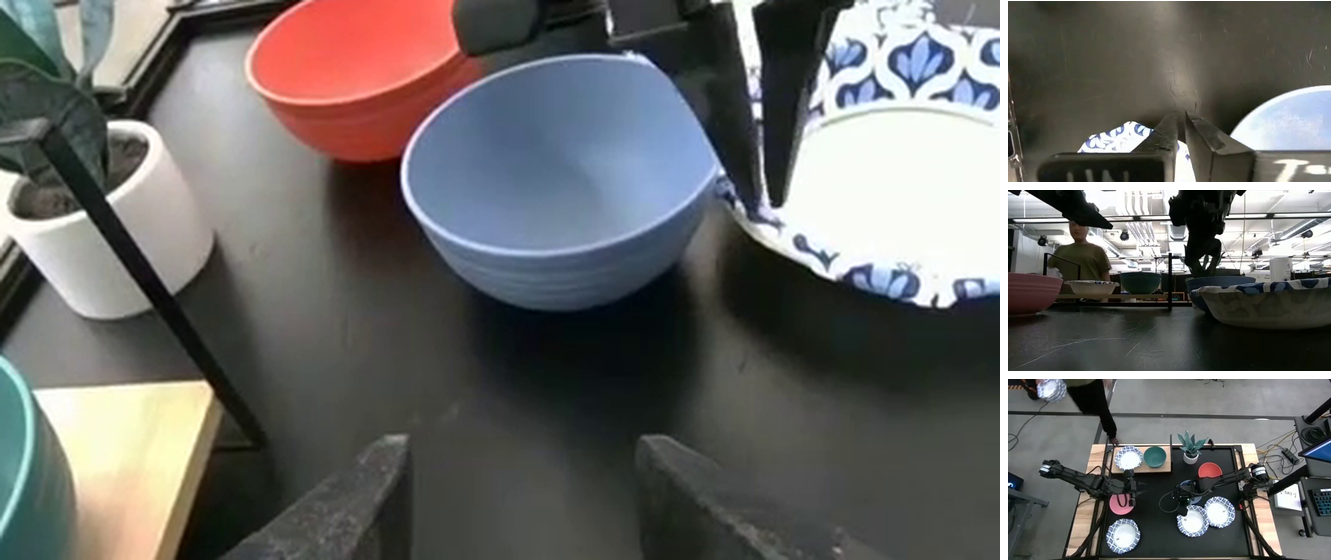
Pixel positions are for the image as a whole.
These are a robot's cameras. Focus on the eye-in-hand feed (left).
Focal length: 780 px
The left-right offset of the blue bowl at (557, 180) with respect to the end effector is 4 centimeters right.
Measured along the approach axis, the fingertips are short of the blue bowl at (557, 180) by 33 centimeters.
